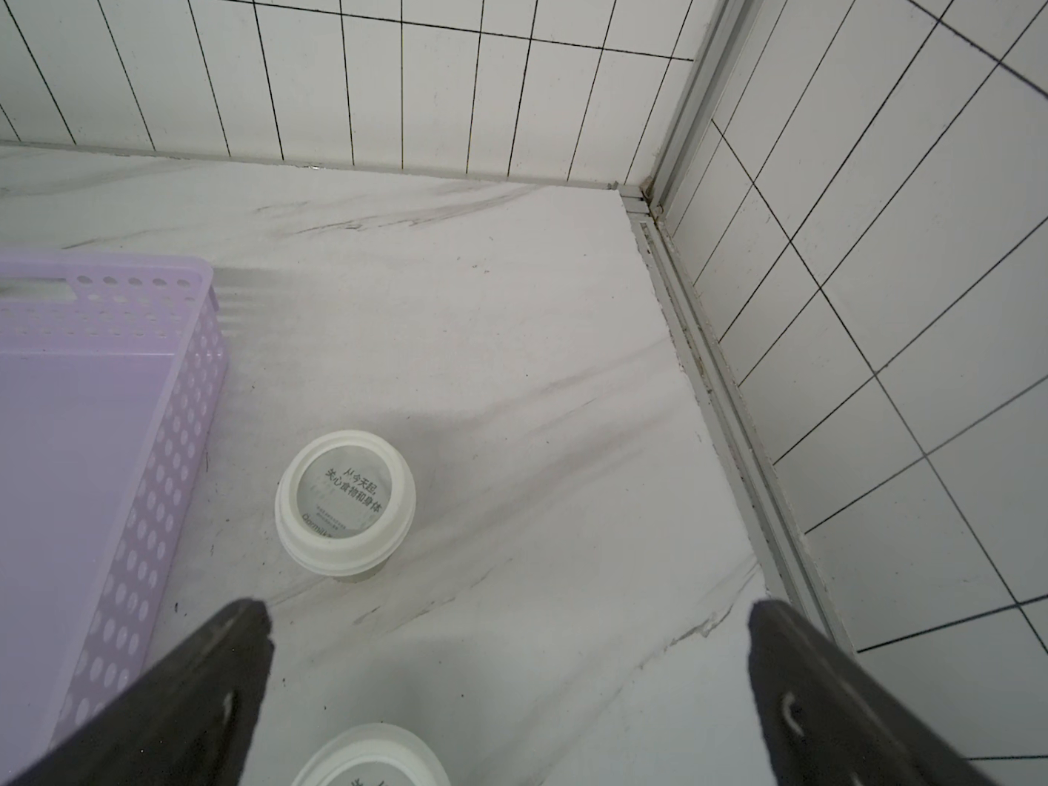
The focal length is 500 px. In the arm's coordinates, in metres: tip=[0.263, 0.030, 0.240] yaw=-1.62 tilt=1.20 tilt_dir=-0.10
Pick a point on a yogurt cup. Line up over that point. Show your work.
Yogurt cup: at (347, 483)
Spot straight below the gripper: (446, 749)
Offset right in the picture ≈ -0.068 m
Offset up in the picture ≈ 0.104 m
Picture right, in the arm's axes = (cos(yaw), sin(yaw)) = (cos(-1.62), sin(-1.62)) = (-0.049, -0.999)
Picture up, in the arm's axes = (-sin(yaw), cos(yaw)) = (0.999, -0.049)
Move = offset right × picture right + offset up × picture up = -0.068 × (-0.049, -0.999) + 0.104 × (0.999, -0.049) = (0.107, 0.063) m
New position = tip + move = (0.263, 0.030) + (0.107, 0.063) = (0.370, 0.093) m
Distance to move = √(0.107² + 0.063²) = 0.124 m
Lined up before moving (within 0.02 m)? 0.124 ≥ 0.02, so no
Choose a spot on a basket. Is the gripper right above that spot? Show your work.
Basket: at (21, 375)
Spot straight below the gripper: (446, 749)
Offset right in the picture ≈ -0.316 m
Offset up in the picture ≈ 0.186 m
Picture right, in the arm's axes = (cos(yaw), sin(yaw)) = (cos(-1.62), sin(-1.62)) = (-0.049, -0.999)
Picture up, in the arm's axes = (-sin(yaw), cos(yaw)) = (0.999, -0.049)
Move = offset right × picture right + offset up × picture up = -0.316 × (-0.049, -0.999) + 0.186 × (0.999, -0.049) = (0.201, 0.307) m
New position = tip + move = (0.263, 0.030) + (0.201, 0.307) = (0.464, 0.337) m
Distance to move = √(0.201² + 0.307²) = 0.367 m
Lined up (within 0.02 m)? 0.367 ≥ 0.02, so no
